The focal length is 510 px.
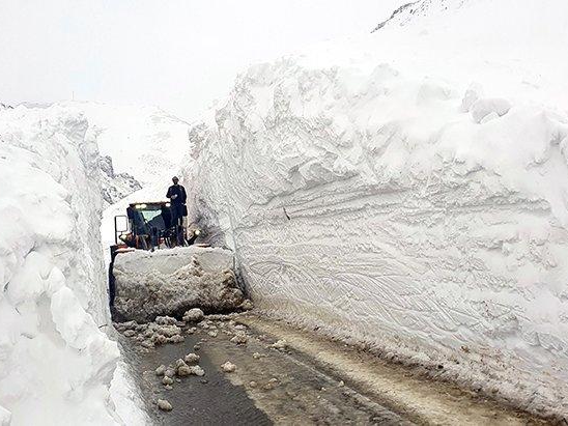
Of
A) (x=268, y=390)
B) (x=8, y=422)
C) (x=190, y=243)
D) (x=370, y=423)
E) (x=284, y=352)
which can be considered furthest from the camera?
(x=190, y=243)

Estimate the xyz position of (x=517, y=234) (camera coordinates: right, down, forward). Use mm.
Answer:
(2161, 201, 4767)

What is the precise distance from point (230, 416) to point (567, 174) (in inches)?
145

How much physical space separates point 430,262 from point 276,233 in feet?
13.6

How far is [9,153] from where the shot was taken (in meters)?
4.83

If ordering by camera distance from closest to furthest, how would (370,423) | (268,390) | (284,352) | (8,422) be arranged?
1. (8,422)
2. (370,423)
3. (268,390)
4. (284,352)

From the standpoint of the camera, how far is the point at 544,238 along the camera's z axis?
454cm

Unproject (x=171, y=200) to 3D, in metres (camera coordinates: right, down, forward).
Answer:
(-2.57, -0.29, 11.76)

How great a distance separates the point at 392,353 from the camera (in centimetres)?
580

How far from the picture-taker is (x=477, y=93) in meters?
5.83

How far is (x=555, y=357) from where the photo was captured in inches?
171

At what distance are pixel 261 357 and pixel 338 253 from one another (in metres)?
1.91

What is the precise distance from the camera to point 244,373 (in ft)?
19.2

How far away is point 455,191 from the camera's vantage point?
5441mm

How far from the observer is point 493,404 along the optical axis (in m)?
4.38

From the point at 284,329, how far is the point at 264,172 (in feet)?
10.1

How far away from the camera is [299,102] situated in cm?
851

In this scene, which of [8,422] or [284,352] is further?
[284,352]

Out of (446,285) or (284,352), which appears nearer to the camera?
(446,285)

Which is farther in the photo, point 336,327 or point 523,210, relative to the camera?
point 336,327

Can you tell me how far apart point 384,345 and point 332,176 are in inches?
101

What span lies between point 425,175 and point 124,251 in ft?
20.5

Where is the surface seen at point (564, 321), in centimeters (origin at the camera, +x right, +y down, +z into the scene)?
(233, 91, 429)
